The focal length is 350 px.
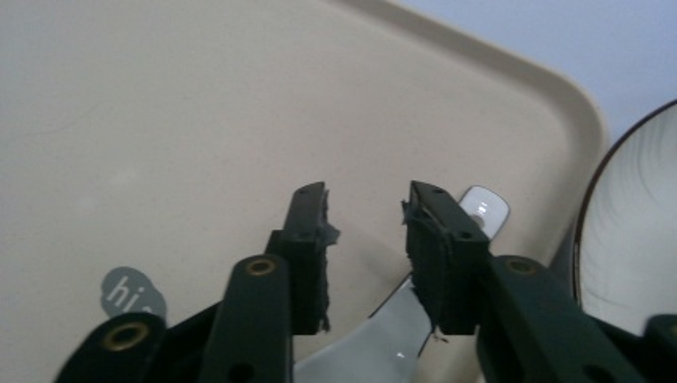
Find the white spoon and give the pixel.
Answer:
(399, 318)

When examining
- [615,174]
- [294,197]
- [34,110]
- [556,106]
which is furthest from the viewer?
[34,110]

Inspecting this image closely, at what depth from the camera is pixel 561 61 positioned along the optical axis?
17.3 cm

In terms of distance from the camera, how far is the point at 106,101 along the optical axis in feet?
0.58

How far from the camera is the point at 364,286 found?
129 millimetres

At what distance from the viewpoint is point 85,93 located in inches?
7.11

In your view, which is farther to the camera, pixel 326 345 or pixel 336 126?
pixel 336 126

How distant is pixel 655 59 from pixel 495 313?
186mm

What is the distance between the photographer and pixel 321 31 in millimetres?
188

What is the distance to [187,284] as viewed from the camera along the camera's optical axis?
13.3 centimetres

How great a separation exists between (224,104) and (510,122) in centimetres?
13.5

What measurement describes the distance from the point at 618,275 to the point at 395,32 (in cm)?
14.5

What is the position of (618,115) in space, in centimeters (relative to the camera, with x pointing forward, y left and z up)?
(15.7, -12.8, 3.4)

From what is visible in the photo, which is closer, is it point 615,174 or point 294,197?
point 294,197

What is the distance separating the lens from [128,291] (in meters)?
0.13

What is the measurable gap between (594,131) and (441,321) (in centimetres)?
11.9

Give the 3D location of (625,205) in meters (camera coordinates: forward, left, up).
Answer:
(0.123, -0.103, -0.005)

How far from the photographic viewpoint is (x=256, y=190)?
14.9 centimetres
